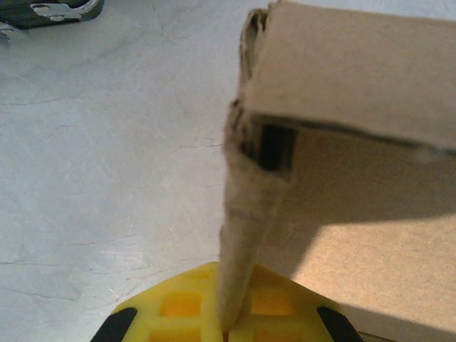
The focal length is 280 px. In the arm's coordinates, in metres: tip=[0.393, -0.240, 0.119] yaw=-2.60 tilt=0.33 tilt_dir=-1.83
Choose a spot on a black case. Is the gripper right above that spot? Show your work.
Black case: at (19, 14)
Where the gripper would land: (189, 192)
Error right in the picture ≈ -0.069 m
Error up in the picture ≈ 0.091 m
Picture right, in the arm's axes = (cos(yaw), sin(yaw)) = (cos(-2.60), sin(-2.60)) = (-0.857, -0.516)
Picture up, in the arm's axes = (-sin(yaw), cos(yaw)) = (0.516, -0.857)
Move = error right * picture right + error up * picture up = -0.069 * (-0.857, -0.516) + 0.091 * (0.516, -0.857) = (0.106, -0.042) m
New position = tip + move = (0.393, -0.240) + (0.106, -0.042) = (0.499, -0.282) m
Distance to move = sqrt(0.106^2 + (-0.042)^2) = 0.114 m
Lined up (within 0.02 m)? 0.114 >= 0.02, so no
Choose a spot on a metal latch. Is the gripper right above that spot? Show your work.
Metal latch: at (55, 12)
Where the gripper would land: (189, 192)
Error right in the picture ≈ -0.056 m
Error up in the picture ≈ 0.092 m
Picture right, in the arm's axes = (cos(yaw), sin(yaw)) = (cos(-2.60), sin(-2.60)) = (-0.857, -0.516)
Picture up, in the arm's axes = (-sin(yaw), cos(yaw)) = (0.516, -0.857)
Move = error right * picture right + error up * picture up = -0.056 * (-0.857, -0.516) + 0.092 * (0.516, -0.857) = (0.095, -0.050) m
New position = tip + move = (0.393, -0.240) + (0.095, -0.050) = (0.488, -0.290) m
Distance to move = sqrt(0.095^2 + (-0.050)^2) = 0.107 m
Lined up (within 0.02 m)? 0.107 >= 0.02, so no
